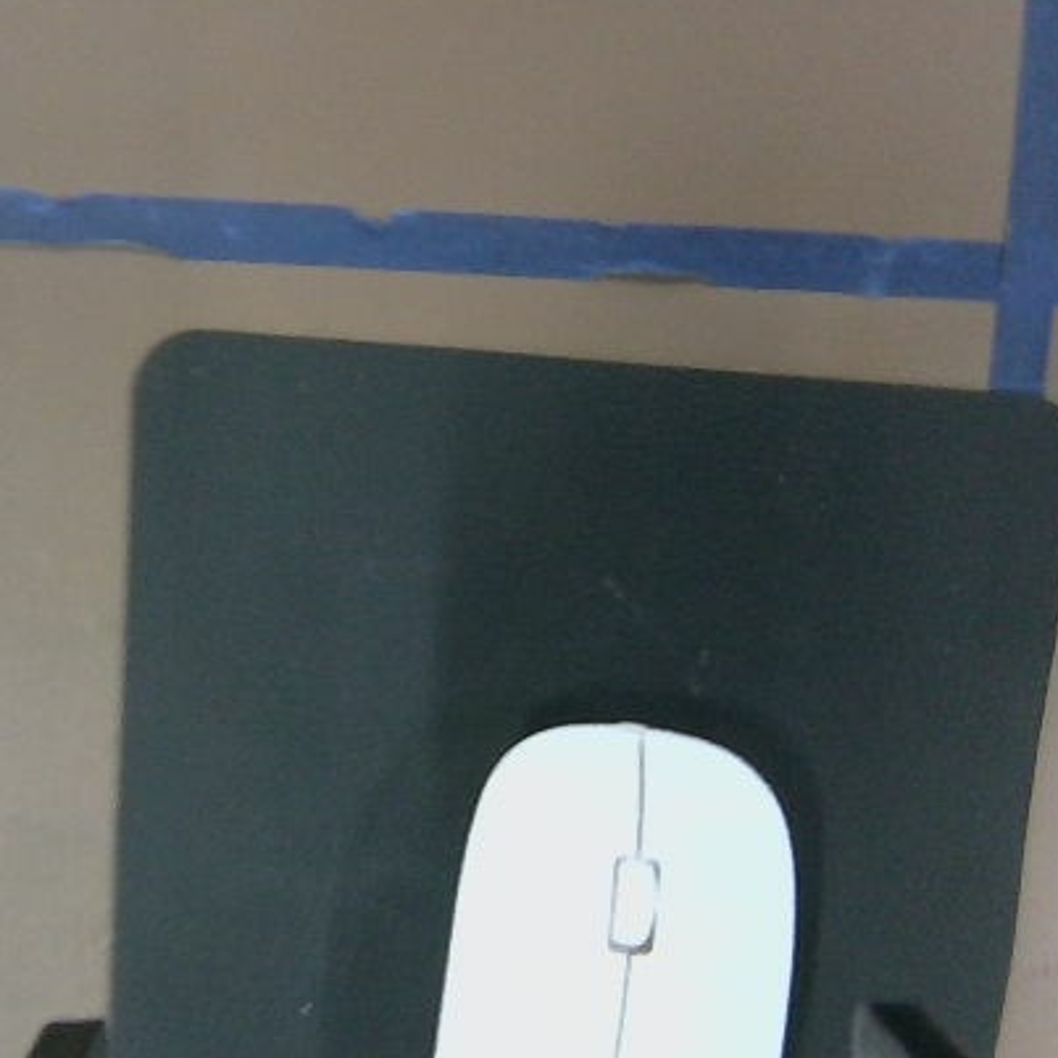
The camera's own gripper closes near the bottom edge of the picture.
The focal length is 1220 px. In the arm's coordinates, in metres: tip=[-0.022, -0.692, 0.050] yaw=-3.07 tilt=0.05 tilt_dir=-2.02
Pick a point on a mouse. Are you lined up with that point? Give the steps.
Mouse: at (622, 932)
Spot straight below the gripper: (452, 939)
Gap right in the image ~ 0.027 m
Gap up in the image ~ 0.000 m
Image right, in the arm's axes = (cos(yaw), sin(yaw)) = (cos(-3.07), sin(-3.07)) = (-0.997, -0.072)
Image up, in the arm's axes = (-sin(yaw), cos(yaw)) = (0.072, -0.997)
Move = gap right * image right + gap up * image up = 0.027 * (-0.997, -0.072) + 0.000 * (0.072, -0.997) = (-0.027, -0.002) m
Target = tip + move = (-0.022, -0.692) + (-0.027, -0.002) = (-0.049, -0.694) m
Length of the move = sqrt((-0.027)**2 + (-0.002)**2) = 0.027 m
Lined up (within 0.02 m)? 0.027 >= 0.02, so no
